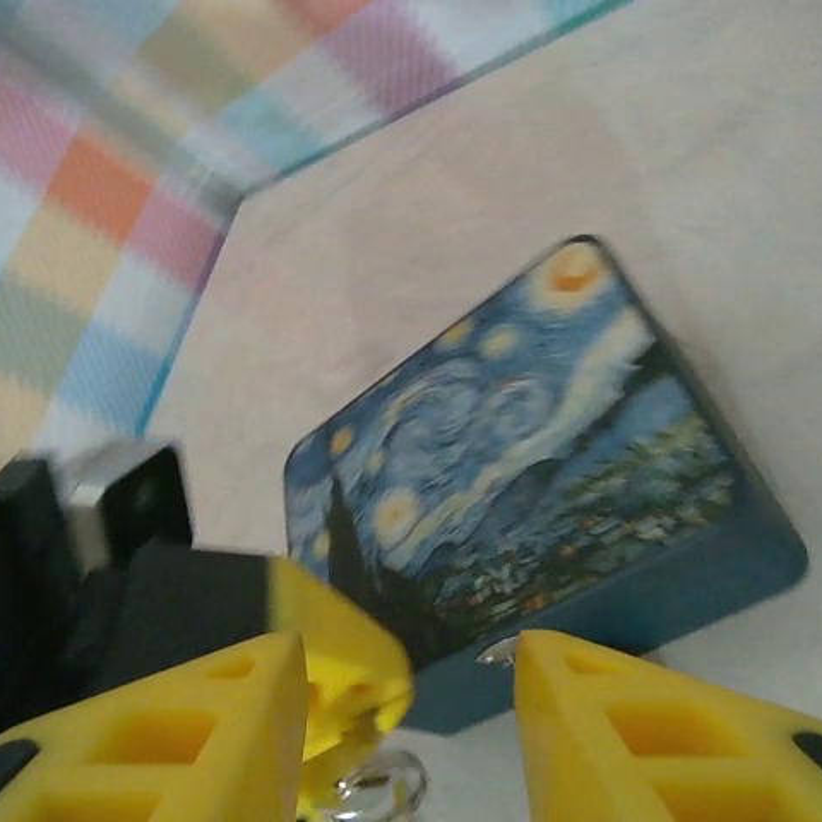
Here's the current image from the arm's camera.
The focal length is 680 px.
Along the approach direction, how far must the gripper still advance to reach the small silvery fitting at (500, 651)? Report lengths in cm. About 8.9 centimeters.
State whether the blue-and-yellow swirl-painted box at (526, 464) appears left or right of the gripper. Right.
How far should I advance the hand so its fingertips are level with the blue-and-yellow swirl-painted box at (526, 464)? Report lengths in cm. About 12.5 centimeters.
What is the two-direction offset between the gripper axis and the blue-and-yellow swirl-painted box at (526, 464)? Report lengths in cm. Right by 4.0 centimeters and down by 4.1 centimeters.
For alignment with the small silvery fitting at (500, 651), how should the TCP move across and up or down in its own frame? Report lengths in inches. Right by 1.2 inches and down by 3.5 inches.
